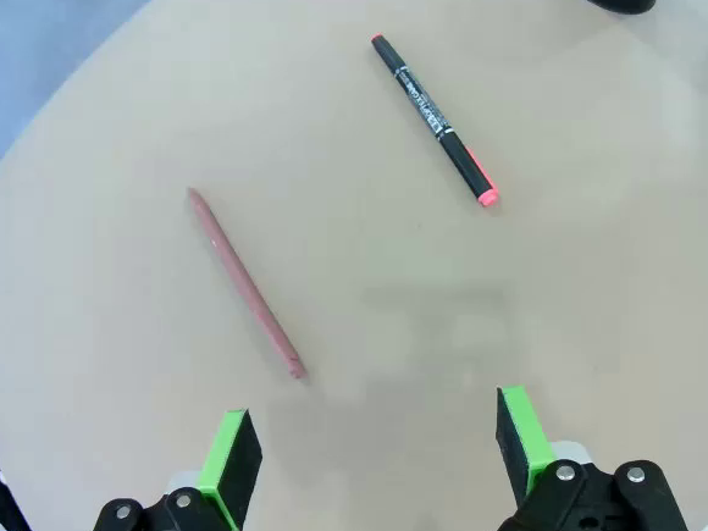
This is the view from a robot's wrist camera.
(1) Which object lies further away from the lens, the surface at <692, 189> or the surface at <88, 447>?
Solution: The surface at <88, 447>
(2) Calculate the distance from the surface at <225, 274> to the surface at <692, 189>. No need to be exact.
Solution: Approx. 306 millimetres
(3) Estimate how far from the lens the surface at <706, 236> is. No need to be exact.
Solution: Approx. 218 millimetres
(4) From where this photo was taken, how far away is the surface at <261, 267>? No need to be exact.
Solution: Approx. 268 millimetres
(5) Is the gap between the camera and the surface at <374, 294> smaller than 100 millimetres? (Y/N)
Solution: N
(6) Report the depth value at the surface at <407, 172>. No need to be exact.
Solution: Approx. 259 millimetres
